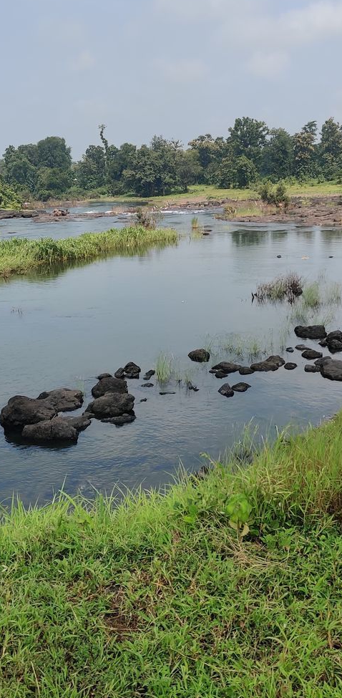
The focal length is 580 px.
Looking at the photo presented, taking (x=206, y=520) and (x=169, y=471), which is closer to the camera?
(x=206, y=520)

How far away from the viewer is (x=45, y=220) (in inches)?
2486

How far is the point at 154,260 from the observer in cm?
3584

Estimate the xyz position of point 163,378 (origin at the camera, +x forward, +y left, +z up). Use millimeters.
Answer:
(14715, 190, -734)

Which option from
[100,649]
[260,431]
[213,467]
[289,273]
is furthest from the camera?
[289,273]

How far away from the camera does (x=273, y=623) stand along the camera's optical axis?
475 cm

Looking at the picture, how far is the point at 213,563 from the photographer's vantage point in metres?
5.47

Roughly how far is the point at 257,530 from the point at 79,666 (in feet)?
7.18

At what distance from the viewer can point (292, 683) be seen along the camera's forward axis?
4.24 metres

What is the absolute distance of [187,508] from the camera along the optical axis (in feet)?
20.6

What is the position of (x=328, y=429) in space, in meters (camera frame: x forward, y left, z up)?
(9.19, -2.47, -1.27)

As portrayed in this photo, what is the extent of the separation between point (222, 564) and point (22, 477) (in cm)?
594

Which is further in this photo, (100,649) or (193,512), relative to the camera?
(193,512)

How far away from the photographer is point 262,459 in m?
6.91

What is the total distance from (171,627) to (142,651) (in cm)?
34

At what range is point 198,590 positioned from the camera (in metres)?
5.13

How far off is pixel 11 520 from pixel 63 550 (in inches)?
50.8

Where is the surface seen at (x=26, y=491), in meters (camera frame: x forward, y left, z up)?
(9.92, 2.44, -2.40)

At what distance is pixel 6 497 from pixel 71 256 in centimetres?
2818

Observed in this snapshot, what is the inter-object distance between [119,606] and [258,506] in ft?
5.93

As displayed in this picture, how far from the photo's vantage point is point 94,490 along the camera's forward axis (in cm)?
973

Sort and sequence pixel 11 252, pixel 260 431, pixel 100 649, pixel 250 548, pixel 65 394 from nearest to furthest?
pixel 100 649, pixel 250 548, pixel 260 431, pixel 65 394, pixel 11 252

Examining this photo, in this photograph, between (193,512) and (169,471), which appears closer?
(193,512)
